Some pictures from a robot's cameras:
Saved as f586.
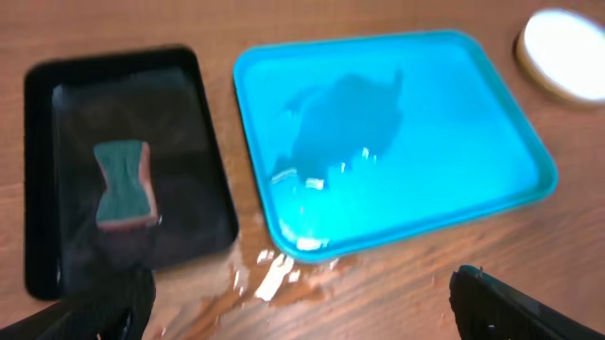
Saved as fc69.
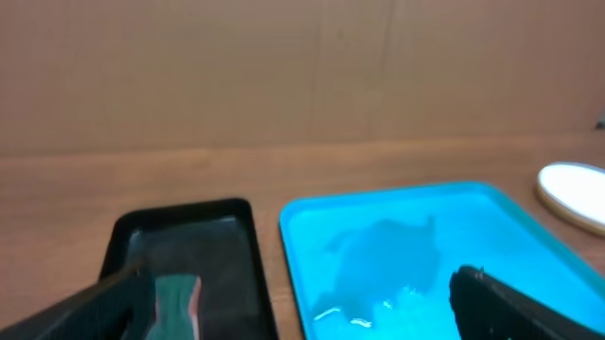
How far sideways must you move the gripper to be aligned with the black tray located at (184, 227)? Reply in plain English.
For the black tray located at (184, 227): 182 mm to the left.
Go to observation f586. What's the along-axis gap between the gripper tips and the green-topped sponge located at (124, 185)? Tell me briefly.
About 208 mm.
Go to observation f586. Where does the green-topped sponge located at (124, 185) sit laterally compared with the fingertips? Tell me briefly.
Close to 187 mm to the left.
